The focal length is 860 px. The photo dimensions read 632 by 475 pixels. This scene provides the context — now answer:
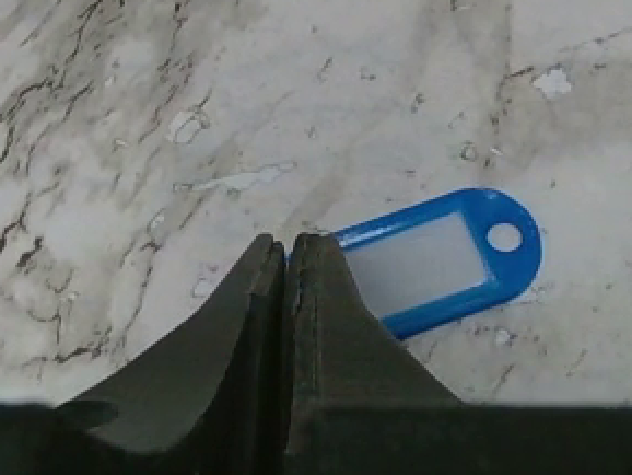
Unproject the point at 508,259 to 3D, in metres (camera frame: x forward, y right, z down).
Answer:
(0.151, 0.034, 0.004)

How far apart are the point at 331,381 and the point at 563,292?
75 mm

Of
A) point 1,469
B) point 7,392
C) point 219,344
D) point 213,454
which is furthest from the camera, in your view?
point 7,392

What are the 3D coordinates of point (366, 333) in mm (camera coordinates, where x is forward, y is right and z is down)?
(100, 6, 11)

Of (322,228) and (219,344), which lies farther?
(322,228)

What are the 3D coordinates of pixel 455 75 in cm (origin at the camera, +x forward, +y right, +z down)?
(16.8, 2.8, -3.2)

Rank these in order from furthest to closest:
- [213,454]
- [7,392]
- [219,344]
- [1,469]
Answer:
1. [7,392]
2. [219,344]
3. [213,454]
4. [1,469]

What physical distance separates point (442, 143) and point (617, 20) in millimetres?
45

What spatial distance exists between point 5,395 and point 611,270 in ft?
0.355

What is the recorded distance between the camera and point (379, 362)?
0.297 feet

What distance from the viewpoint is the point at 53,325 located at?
6.27 inches

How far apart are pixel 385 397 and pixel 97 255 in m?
0.095

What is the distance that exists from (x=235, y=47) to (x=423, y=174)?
0.050 meters

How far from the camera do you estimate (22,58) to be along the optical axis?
0.184m

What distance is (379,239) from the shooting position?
15.5 centimetres

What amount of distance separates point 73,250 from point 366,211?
0.184 feet

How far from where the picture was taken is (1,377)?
15.7 cm

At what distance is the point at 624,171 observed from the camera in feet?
0.509

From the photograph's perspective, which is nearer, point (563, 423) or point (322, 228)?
point (563, 423)

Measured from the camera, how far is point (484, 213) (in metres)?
0.155

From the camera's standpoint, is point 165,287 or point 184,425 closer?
point 184,425

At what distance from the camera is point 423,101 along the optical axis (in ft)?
0.546

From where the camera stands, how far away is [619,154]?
0.514 feet
